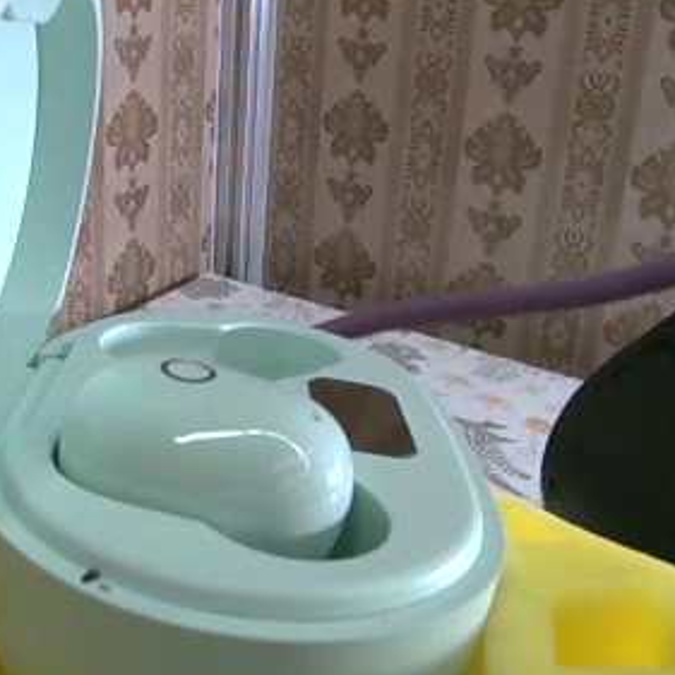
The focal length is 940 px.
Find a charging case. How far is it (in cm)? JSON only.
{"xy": [174, 649], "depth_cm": 5.3}
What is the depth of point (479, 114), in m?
0.806
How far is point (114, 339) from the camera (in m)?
0.092
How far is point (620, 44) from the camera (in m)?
0.730
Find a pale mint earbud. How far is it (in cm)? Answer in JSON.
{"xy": [205, 443], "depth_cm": 6.5}
